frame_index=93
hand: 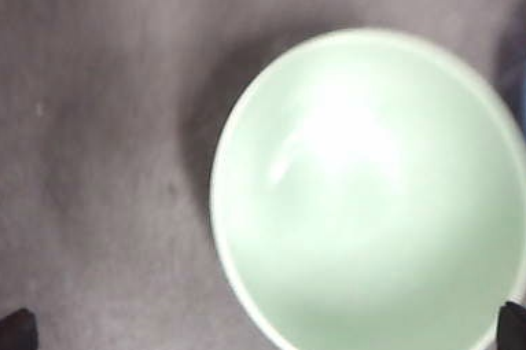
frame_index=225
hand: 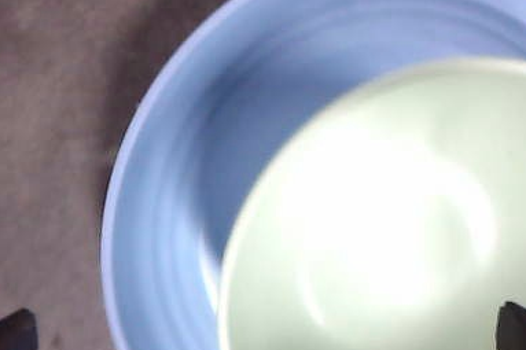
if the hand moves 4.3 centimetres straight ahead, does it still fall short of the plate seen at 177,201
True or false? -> True
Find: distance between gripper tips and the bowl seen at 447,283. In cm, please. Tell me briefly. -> Distance is 11.8 centimetres.
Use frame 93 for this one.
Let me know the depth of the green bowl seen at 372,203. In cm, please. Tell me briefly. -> Maybe 28.9 centimetres.
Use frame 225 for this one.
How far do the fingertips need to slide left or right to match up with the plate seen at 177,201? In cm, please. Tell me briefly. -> 3.1 centimetres left.
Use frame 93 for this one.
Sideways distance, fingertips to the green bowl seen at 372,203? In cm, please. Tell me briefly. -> Maybe 4.7 centimetres right.
